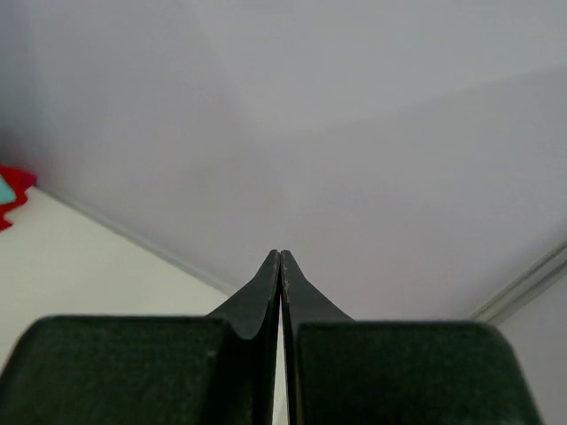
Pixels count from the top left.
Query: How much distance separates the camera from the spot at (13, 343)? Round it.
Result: ~0.59 metres
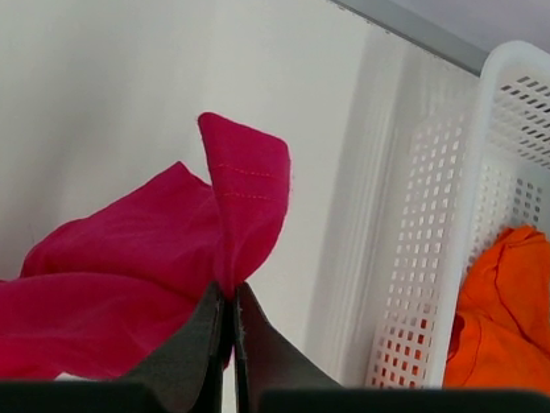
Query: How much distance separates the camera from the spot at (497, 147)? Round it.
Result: ~0.48 metres
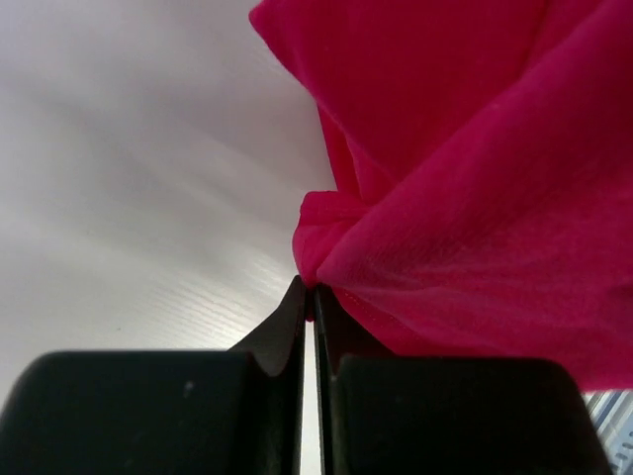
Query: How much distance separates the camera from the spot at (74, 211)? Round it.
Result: ~0.18 metres
